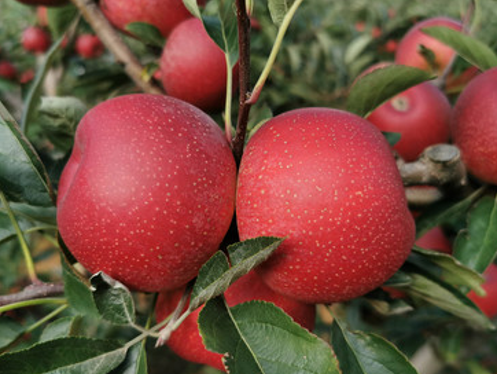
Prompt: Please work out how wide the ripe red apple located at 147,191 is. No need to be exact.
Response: Edge to edge, the ripe red apple located at 147,191 spans 3 in.

